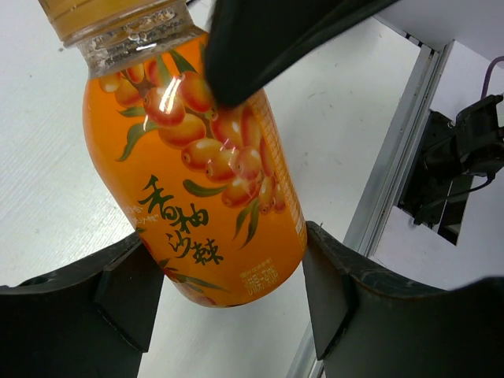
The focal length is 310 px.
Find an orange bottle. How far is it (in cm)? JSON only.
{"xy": [198, 198], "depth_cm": 9.0}
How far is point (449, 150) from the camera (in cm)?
45.5
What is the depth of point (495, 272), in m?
0.488
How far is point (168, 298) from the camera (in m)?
0.372
